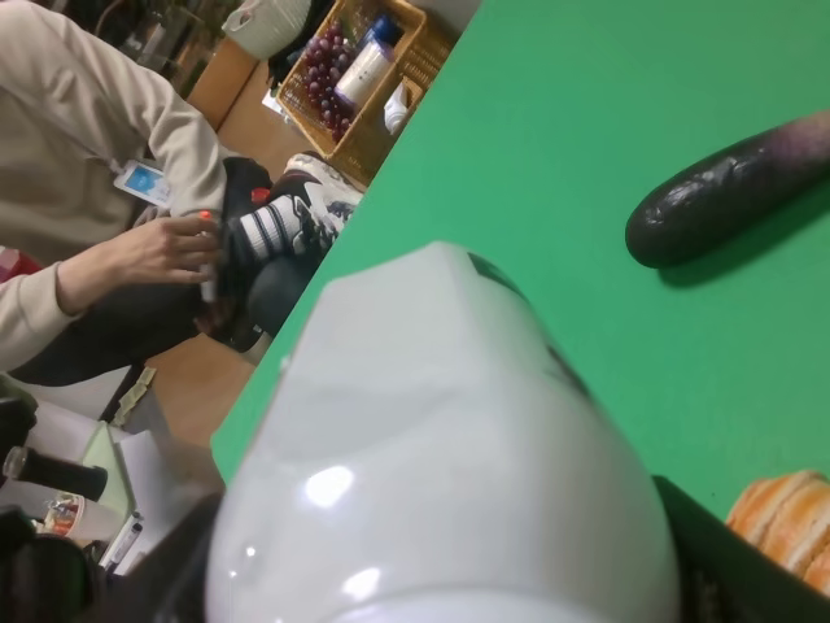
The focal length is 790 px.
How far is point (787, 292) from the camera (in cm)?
38.5
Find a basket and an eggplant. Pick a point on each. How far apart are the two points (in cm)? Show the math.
Basket: pixel (422, 51), depth ≈ 103.9 cm
Eggplant: pixel (735, 187), depth ≈ 38.4 cm
Offset in the image plane ≈ 31.8 cm
Depth offset = 103.9 - 38.4 = 65.5 cm
Distance = √(offset in the image plane² + depth offset²) = √(31.8² + 65.5²) = 72.8 cm
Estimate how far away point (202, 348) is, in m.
2.613
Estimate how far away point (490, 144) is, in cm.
62.9
